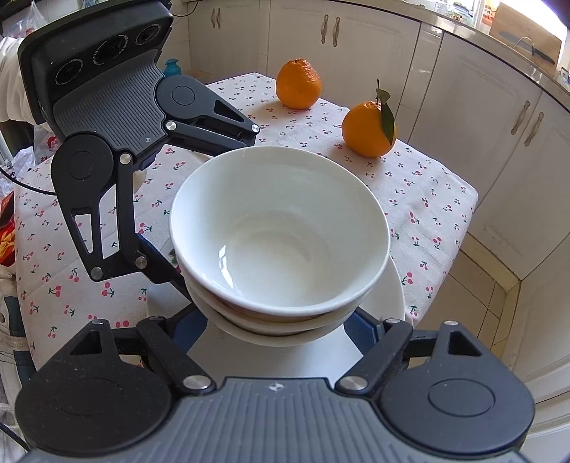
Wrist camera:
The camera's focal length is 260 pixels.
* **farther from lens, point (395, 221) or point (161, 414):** Point (395, 221).
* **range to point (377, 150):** 33.0 cm.
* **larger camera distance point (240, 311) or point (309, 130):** Point (309, 130).
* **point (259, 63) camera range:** 120.4 cm.
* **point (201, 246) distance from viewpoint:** 12.7 cm.
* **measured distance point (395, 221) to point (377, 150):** 11.4 cm.
